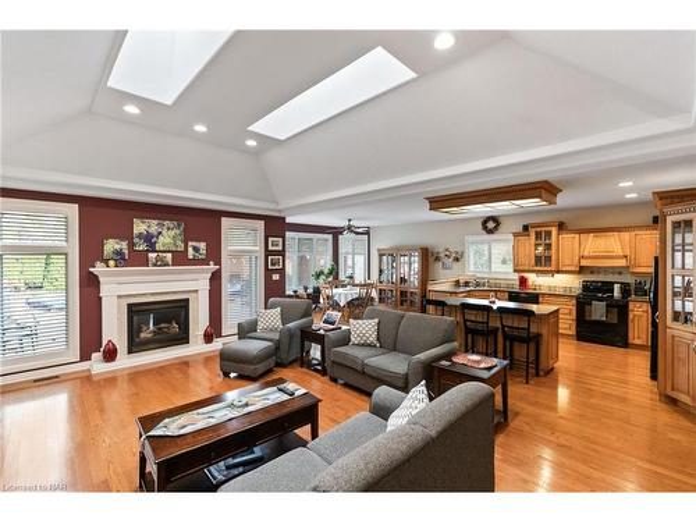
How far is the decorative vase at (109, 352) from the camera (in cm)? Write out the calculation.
Opposite edges: (109, 339), (109, 362)
Actual size ≈ 33.2 cm
Size in pixels = 362 - 339 = 23 px
Focal length ≈ 320 px
Distance = focal length * actual size / size in pixels = 320 * 33.2 / 23 = 461.9 cm
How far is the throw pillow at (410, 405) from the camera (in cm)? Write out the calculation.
Opposite edges: (386, 429), (428, 392)
Actual size ≈ 31.9 cm
Size in pixels = sqrt((428 - 386)^2 + (429 - 392)^2) = 56 px
Distance = focal length * actual size / size in pixels = 320 * 31.9 / 56 = 182.3 cm
